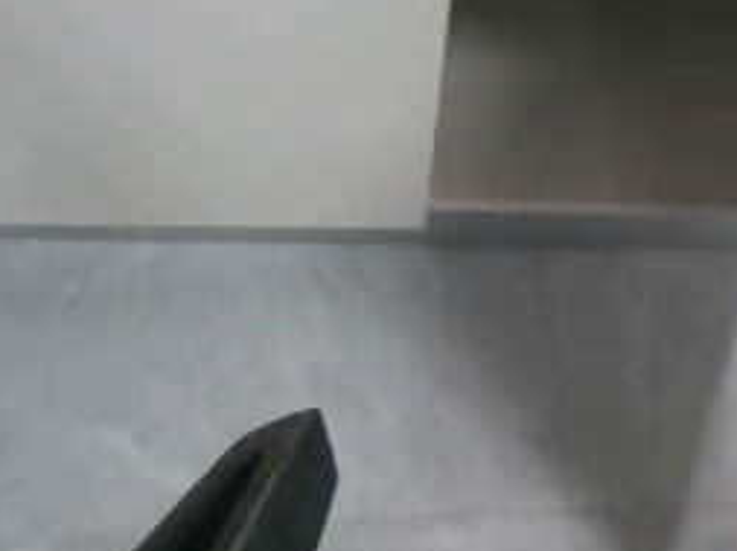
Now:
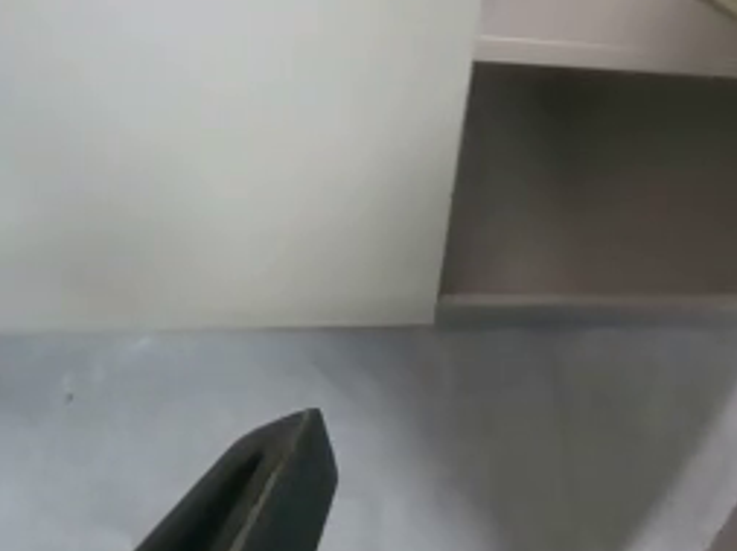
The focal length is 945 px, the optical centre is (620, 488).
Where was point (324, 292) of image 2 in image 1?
[320, 189]
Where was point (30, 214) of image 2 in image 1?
[39, 89]
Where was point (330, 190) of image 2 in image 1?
[326, 73]
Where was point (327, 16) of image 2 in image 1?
out of view
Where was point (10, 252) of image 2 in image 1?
[19, 132]
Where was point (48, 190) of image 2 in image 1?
[57, 63]
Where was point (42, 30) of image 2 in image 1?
out of view
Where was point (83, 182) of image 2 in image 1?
[90, 54]
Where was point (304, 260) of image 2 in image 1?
[300, 152]
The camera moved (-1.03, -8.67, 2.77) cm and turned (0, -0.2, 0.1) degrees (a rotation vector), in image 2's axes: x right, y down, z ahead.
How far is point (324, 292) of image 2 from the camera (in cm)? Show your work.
In image 1: (320, 189)
Lens distortion: small
Without the rotation = (320, 189) rotated by (0, 0.2, -0.1) degrees = (323, 190)
Shift in y = 190 − 292 = -102 px
Pixels from centre = 190 − 488 = -298 px
Depth = (focal length × move down − pixels from centre × move ahead) ÷ shift = (945 × (-8.67) − (-298) × 2.77) ÷ (-102) = (-8193.15 − (-825.46)) ÷ (-102) = -7367.69 ÷ (-102) = 72.2 cm
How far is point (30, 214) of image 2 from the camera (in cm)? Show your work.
In image 1: (39, 89)
Lens distortion: too large to triangulate
Depth by eye ≈ 55.6 cm
